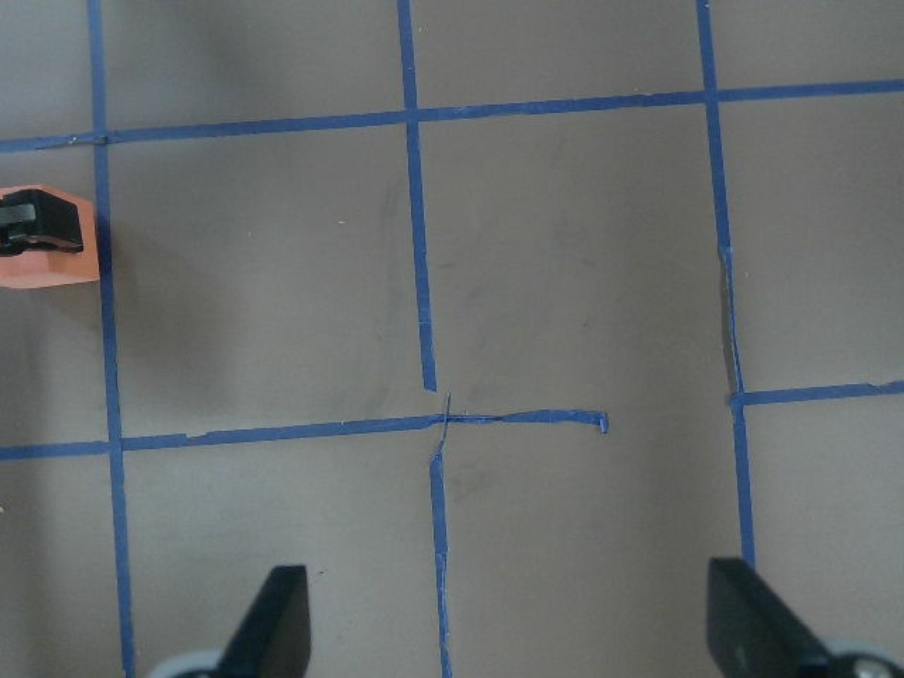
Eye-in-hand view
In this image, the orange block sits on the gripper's left.
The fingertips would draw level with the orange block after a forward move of 0.284 m.
